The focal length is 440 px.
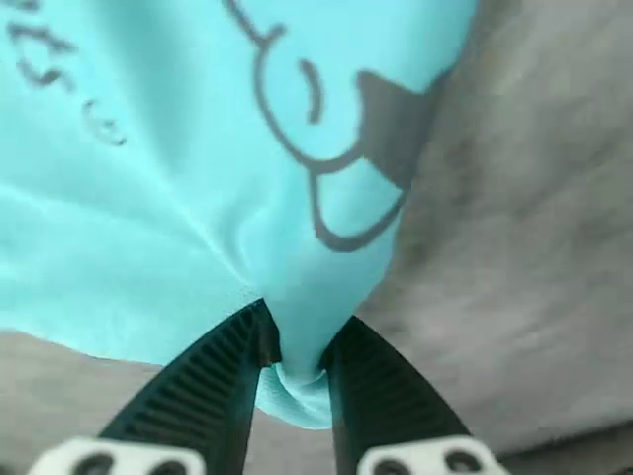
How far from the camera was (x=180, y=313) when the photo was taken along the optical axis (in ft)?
0.49

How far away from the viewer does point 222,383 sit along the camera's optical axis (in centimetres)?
9.6

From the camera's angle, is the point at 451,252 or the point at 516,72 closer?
the point at 516,72

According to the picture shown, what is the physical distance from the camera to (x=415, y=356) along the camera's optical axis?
0.540ft

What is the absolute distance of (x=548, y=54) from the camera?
0.379ft

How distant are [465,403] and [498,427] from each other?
0.02 meters

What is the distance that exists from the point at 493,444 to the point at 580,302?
73 millimetres

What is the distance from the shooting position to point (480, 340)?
0.524 ft

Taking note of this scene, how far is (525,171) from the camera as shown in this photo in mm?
131

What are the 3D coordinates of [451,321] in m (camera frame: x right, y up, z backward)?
(0.044, -0.029, -0.156)

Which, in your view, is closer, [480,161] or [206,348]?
[206,348]

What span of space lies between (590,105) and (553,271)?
53 millimetres

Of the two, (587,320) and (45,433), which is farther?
(45,433)

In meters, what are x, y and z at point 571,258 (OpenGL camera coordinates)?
(0.078, -0.007, -0.143)

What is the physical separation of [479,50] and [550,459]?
15.5 centimetres

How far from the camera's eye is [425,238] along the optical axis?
14.2 cm

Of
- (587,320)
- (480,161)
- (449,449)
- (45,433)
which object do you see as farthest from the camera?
(45,433)

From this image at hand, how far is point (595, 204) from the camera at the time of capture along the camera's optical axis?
0.13 meters

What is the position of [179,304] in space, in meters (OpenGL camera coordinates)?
(-0.049, -0.022, -0.149)

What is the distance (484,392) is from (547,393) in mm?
24

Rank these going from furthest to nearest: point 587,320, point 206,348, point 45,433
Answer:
point 45,433 → point 587,320 → point 206,348

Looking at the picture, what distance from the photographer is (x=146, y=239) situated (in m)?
0.14
